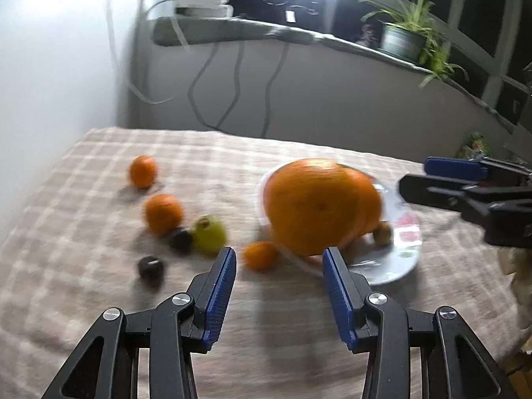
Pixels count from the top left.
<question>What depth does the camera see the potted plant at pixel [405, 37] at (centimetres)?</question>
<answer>Roughly 57.0 centimetres.</answer>
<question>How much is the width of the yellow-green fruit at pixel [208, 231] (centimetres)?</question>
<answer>Approximately 3.0 centimetres.</answer>
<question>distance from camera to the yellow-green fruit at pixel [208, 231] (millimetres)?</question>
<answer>Roughly 197 millimetres from the viewpoint.</answer>
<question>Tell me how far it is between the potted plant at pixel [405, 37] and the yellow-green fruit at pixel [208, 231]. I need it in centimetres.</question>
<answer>Around 77.9 centimetres.</answer>
